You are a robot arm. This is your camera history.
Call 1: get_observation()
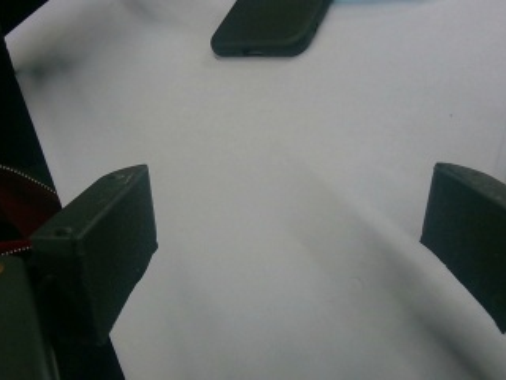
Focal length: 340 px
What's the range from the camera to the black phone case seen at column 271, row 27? about 227 mm
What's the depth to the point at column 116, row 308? about 77 mm
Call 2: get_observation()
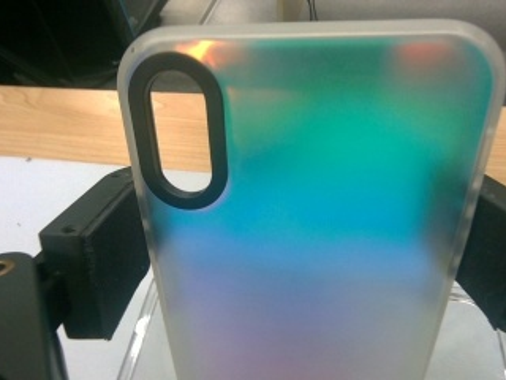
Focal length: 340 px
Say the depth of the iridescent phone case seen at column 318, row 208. about 74 mm
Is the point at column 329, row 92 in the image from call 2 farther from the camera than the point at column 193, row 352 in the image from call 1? no
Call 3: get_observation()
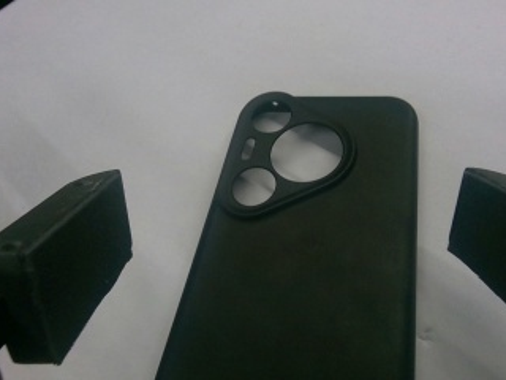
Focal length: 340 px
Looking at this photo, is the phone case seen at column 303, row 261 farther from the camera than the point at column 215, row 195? no
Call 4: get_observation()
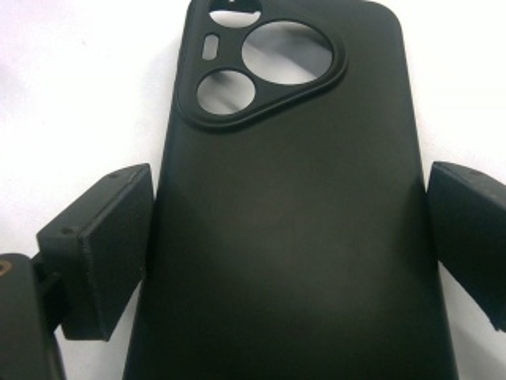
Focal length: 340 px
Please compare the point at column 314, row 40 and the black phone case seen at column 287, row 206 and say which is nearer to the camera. the black phone case seen at column 287, row 206
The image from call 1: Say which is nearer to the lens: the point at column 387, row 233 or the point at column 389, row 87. the point at column 387, row 233
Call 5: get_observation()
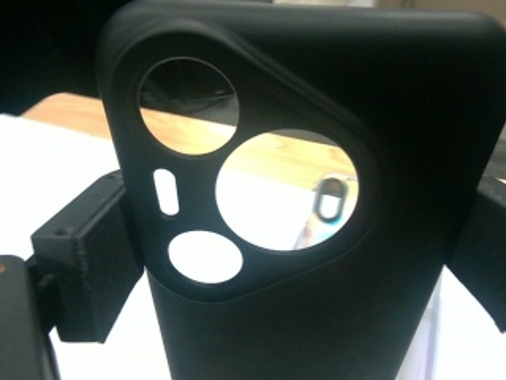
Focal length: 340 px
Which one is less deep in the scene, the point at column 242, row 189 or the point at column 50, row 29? the point at column 242, row 189
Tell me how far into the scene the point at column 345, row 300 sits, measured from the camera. about 92 mm
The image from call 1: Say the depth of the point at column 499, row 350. about 102 mm
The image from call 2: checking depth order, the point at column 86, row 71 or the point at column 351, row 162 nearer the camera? the point at column 351, row 162
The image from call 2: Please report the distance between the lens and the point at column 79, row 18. about 1218 mm
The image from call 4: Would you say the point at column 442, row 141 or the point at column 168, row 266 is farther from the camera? the point at column 442, row 141
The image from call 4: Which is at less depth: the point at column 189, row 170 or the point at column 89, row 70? the point at column 189, row 170
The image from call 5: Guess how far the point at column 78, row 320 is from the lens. about 76 mm
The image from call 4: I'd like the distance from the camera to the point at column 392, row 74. about 96 mm
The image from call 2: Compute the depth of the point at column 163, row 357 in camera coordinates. about 157 mm
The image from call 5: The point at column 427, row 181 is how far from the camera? about 77 mm
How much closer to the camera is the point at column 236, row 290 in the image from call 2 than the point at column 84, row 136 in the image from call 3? 107 mm
